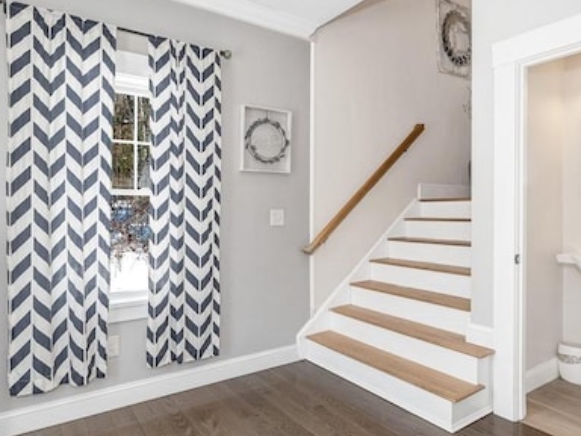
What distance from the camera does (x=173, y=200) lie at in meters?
2.61

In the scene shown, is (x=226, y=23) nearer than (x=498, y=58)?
No

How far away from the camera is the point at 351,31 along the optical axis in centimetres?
352

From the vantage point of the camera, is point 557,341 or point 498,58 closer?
point 498,58

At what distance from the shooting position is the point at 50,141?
7.15 feet

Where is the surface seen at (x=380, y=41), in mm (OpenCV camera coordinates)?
(777, -1551, 3752)

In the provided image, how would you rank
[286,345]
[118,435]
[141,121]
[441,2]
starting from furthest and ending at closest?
[441,2]
[286,345]
[141,121]
[118,435]

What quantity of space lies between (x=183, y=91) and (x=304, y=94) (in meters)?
1.03

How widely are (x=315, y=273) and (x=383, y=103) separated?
5.40ft

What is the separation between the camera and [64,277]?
222cm

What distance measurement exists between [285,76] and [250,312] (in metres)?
1.77

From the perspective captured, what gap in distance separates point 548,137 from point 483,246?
0.98m

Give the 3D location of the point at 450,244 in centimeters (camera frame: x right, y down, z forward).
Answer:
(121, 20, 330)

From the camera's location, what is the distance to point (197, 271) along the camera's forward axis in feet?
8.89

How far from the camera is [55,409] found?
7.44 feet

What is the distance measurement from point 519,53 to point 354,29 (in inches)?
60.9

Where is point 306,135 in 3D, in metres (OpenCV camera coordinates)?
(0.11, -0.65, 3.31)

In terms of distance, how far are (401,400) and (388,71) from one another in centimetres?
272

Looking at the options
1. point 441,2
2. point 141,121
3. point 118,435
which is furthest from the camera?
point 441,2

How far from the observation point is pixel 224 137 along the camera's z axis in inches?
113

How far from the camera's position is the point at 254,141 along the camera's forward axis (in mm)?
3021

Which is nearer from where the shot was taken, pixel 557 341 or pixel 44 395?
pixel 44 395

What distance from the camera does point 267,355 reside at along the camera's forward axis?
3135mm
